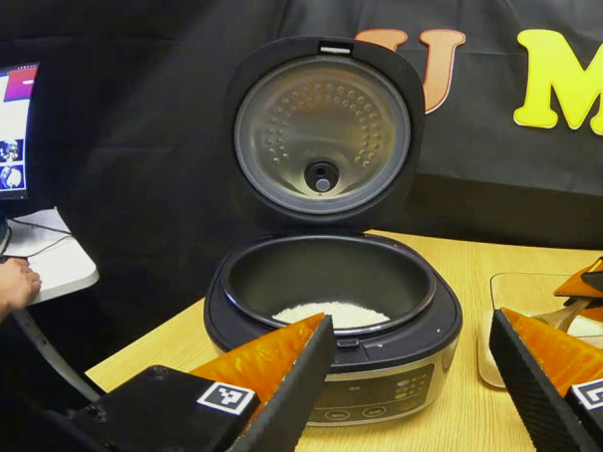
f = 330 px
Operator: Estimate how far from the lens the point at [581, 177] is.
Robot: approx. 47.4 cm
Operator: I'd like the distance from the camera to the point at [500, 205].
Robot: approx. 61.2 cm
Operator: How much farther off is the point at [461, 215] than the point at [577, 137]?
Robot: approx. 22.4 cm
Operator: Depth check: is the point at [321, 151] in front of the point at [428, 175] from the camera's point of view? (Y/N)
Robot: Y
Operator: Estimate the camera's range to the point at [302, 68].
Robot: approx. 25.9 cm
Operator: Work out how far the point at [461, 215] is from the point at [577, 137].
Robot: approx. 34.8 cm
Operator: I need the actual distance from the point at [500, 205] to the point at [581, 177], not the on-screen one.
Robot: approx. 20.8 cm
